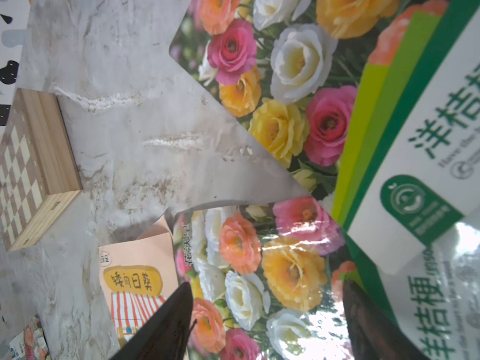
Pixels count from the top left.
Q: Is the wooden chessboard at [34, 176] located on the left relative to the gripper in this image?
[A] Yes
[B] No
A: A
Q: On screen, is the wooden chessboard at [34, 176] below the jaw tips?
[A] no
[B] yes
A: A
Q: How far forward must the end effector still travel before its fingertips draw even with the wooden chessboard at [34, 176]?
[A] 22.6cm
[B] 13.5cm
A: B
